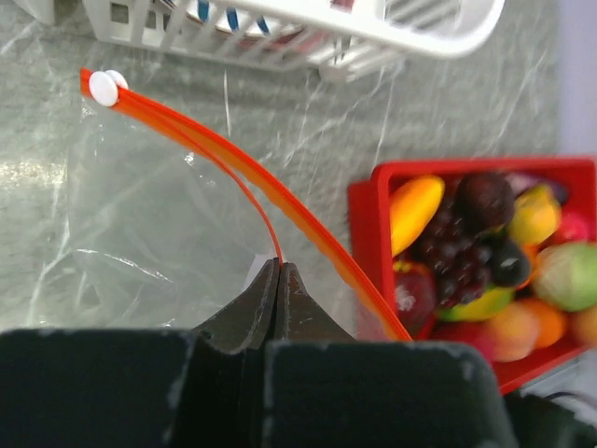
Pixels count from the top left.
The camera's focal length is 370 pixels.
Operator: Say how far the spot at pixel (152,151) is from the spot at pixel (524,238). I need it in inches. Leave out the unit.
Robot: 18.2
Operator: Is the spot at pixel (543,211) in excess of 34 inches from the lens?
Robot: No.
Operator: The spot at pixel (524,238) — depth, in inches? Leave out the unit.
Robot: 18.7
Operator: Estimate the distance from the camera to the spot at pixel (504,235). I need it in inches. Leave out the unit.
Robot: 17.2
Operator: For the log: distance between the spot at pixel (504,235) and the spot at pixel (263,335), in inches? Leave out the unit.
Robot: 17.4
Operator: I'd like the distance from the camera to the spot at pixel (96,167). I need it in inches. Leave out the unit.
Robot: 12.0
